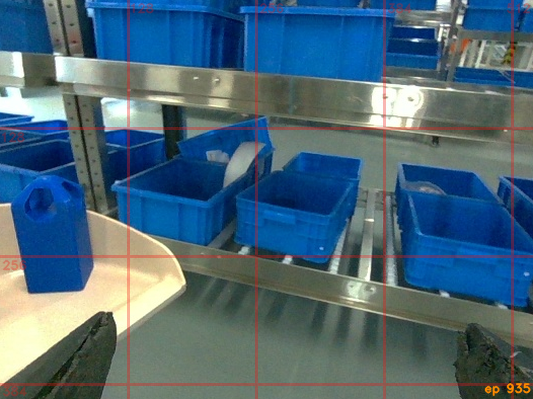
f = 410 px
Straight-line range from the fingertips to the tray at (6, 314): 28.3 cm.
